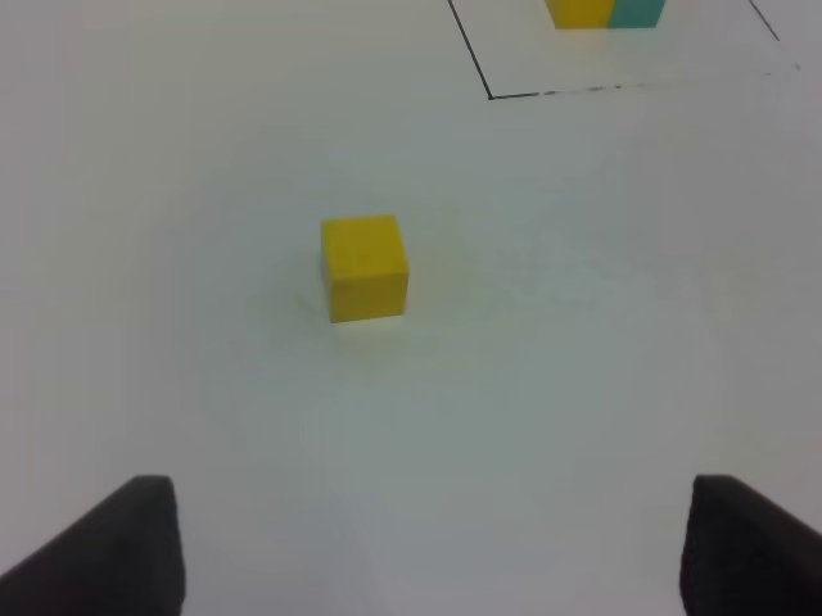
The range from the camera to the yellow cube at 364,253 is 0.383 meters.
The true width of the yellow cube at 364,253 is 0.041 meters.
